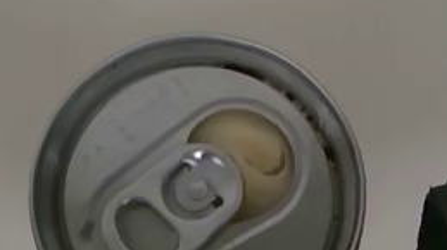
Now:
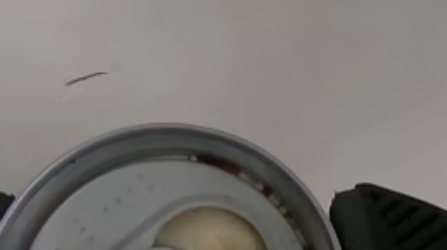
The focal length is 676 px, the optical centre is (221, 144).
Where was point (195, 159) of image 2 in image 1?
moved
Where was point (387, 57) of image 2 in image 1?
out of view
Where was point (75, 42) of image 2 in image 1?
out of view
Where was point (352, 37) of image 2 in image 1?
out of view
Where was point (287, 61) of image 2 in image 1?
out of view
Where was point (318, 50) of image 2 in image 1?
out of view
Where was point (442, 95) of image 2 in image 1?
out of view
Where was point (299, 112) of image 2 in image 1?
out of view
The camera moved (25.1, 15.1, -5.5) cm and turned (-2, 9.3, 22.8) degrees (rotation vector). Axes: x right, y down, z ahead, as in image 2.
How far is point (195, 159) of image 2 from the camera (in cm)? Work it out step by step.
Match in image 1: it moved, so can't triangulate
Depth by eye ≈ 11.0 cm
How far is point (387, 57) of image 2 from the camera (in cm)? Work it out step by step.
Match in image 1: out of view, so can't triangulate
Depth by eye ≈ 31.5 cm
